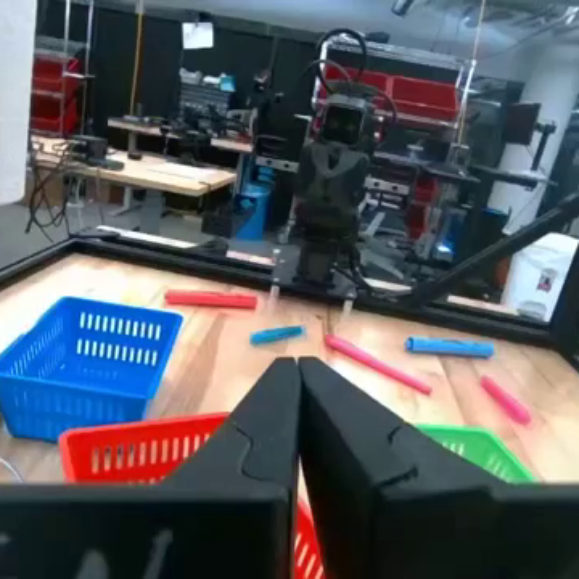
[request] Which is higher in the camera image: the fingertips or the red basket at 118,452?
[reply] In the camera image, the fingertips appear higher than the red basket at 118,452.
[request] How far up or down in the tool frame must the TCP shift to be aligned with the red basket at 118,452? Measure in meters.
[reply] You'd move 0.140m down.
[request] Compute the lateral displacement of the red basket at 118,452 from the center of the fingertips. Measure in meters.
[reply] Best guess: 0.092m left.
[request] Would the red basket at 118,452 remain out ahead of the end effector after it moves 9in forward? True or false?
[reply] false
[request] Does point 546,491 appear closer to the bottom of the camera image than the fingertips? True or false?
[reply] True.
